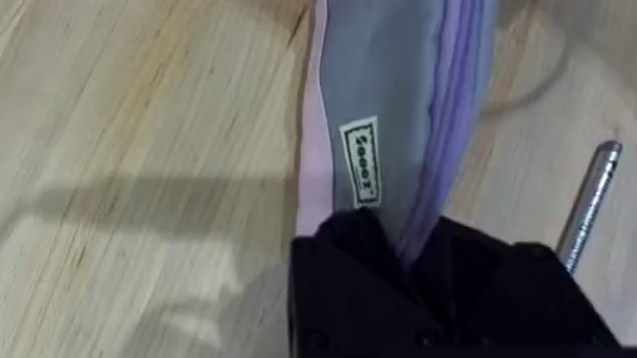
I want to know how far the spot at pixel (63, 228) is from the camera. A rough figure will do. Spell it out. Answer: Twenty-two centimetres
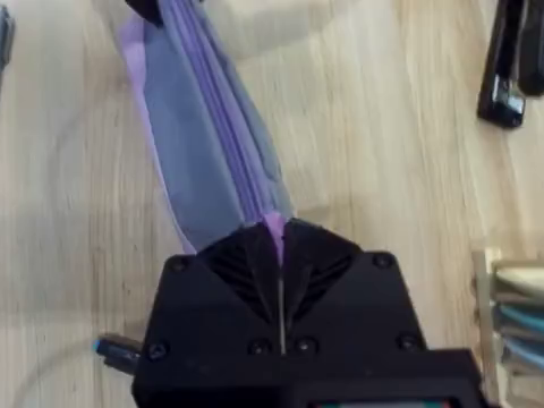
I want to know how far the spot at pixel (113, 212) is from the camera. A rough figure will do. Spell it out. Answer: Thirty centimetres
